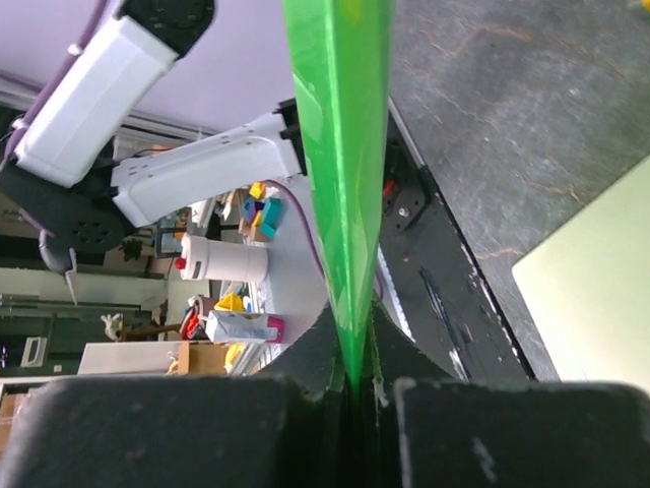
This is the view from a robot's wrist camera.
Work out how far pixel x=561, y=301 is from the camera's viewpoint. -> approximately 325 mm
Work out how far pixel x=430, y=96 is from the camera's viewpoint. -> approximately 515 mm
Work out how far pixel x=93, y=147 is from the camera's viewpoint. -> approximately 426 mm
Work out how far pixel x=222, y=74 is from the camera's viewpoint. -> approximately 759 mm
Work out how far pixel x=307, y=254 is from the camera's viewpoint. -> approximately 767 mm
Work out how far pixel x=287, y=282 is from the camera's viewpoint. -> approximately 826 mm
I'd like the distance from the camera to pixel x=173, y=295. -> approximately 4780 mm
